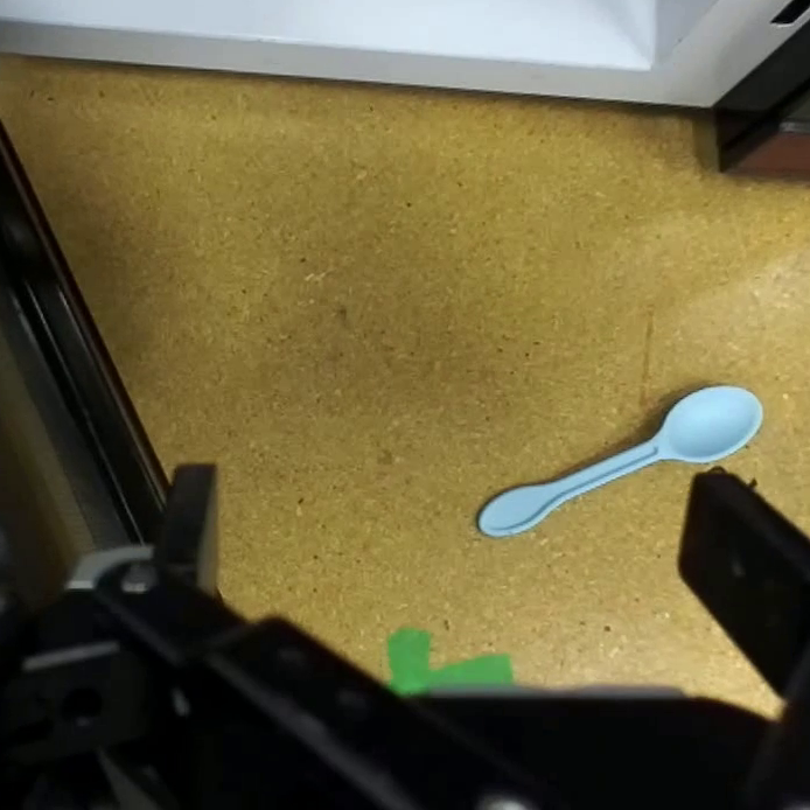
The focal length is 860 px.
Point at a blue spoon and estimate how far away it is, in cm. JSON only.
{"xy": [710, 426], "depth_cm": 40.4}
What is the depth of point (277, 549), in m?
0.400
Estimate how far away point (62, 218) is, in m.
0.418
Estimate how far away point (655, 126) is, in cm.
43.0
